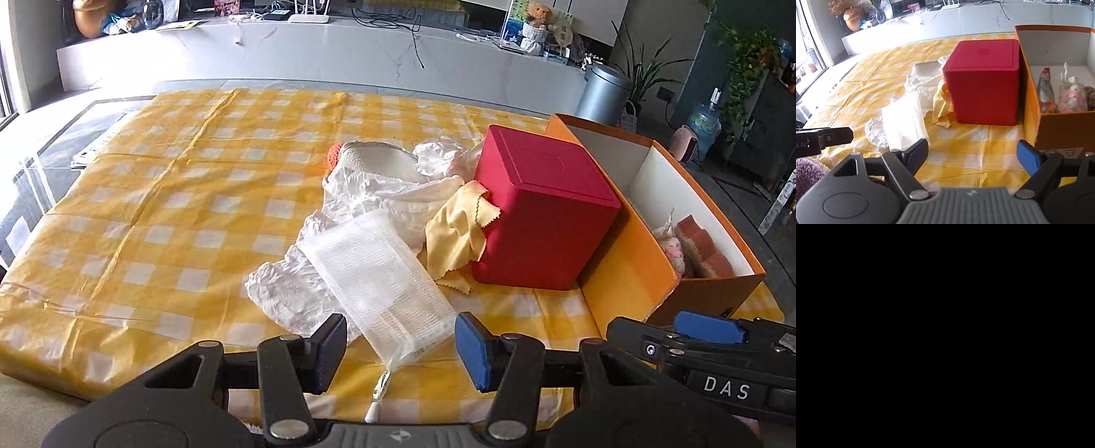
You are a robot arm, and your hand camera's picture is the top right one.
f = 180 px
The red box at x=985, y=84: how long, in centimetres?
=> About 16.7 cm.
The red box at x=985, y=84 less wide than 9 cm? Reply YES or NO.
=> NO
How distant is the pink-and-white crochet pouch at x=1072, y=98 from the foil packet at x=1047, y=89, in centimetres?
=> That's roughly 5.2 cm.
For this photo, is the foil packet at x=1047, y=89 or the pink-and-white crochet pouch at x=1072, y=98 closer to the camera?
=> The pink-and-white crochet pouch is nearer.
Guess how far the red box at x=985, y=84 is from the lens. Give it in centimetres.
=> It's about 27.6 cm away.
